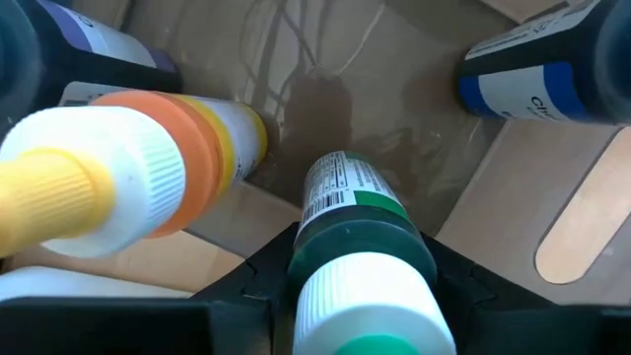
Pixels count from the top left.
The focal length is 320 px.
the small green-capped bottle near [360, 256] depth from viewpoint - 6 cm
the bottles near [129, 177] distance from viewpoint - 6 cm
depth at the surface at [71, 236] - 5 cm
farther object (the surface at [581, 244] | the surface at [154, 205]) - the surface at [581, 244]
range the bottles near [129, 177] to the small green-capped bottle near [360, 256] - 4 cm
